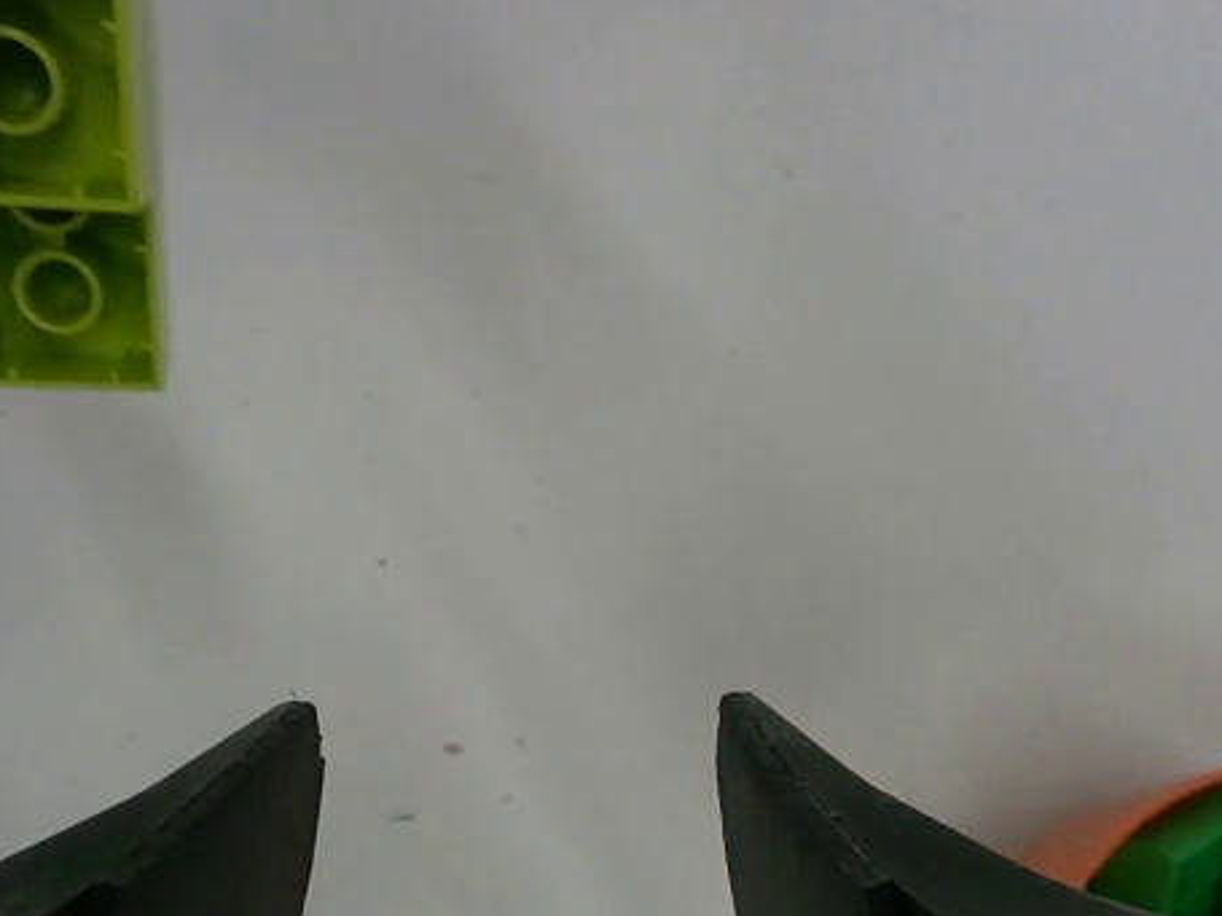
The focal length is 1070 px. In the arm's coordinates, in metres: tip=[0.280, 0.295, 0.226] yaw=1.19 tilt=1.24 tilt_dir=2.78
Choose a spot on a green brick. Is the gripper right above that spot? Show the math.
Green brick: pixel (52, 135)
Going straight down, the gripper lands at: (577, 868)
Gap right in the image ≈ -0.063 m
Gap up in the image ≈ 0.078 m
Image right, in the arm's axes = (cos(yaw), sin(yaw)) = (cos(1.19), sin(1.19)) = (0.372, 0.928)
Image up, in the arm's axes = (-sin(yaw), cos(yaw)) = (-0.928, 0.372)
Move = gap right × image right + gap up × image up = -0.063 × (0.372, 0.928) + 0.078 × (-0.928, 0.372) = (-0.096, -0.029) m
New position = tip + move = (0.280, 0.295) + (-0.096, -0.029) = (0.184, 0.266) m
Length of the move = √((-0.096)² + (-0.029)²) = 0.100 m
Lined up (within 0.02 m)? 0.100 ≥ 0.02, so no
